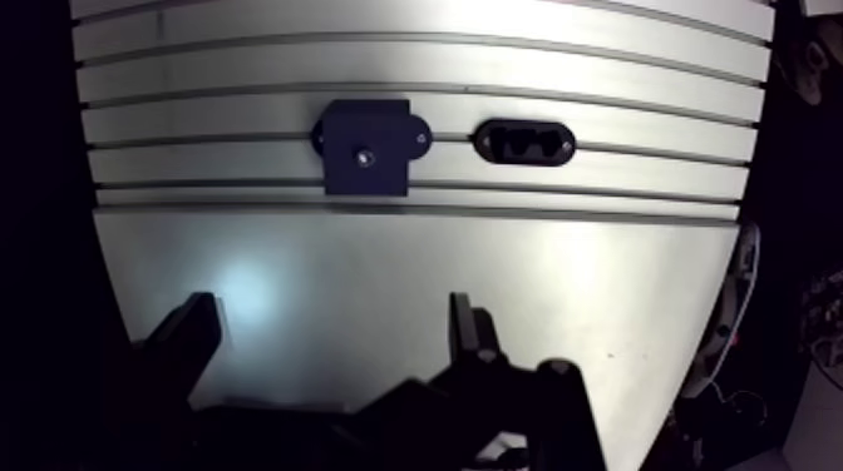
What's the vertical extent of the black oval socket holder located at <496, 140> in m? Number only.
0.036
